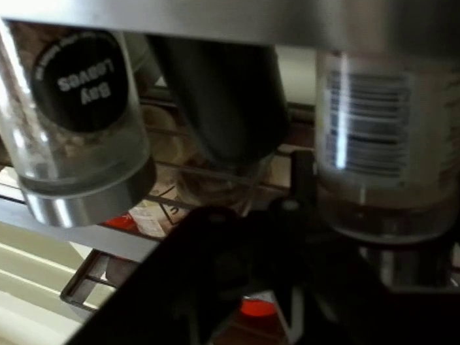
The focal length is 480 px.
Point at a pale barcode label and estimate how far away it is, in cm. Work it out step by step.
Position in the image: (366, 98)
Endpoints: (324, 126), (408, 129)
Size in the image = sqrt((408 - 324)^2 + (129 - 126)^2) = 84 px
True size ≈ 2.2 cm
Depth = focal length * true size / size in the image = 480 * 2.2 / 84 = 12.6 cm
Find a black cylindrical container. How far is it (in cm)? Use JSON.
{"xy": [221, 75], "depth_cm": 14.8}
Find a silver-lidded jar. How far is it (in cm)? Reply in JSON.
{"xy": [53, 68], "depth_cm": 13.0}
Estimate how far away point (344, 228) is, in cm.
13.5
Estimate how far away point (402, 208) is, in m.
0.128
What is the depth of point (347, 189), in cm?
13.0
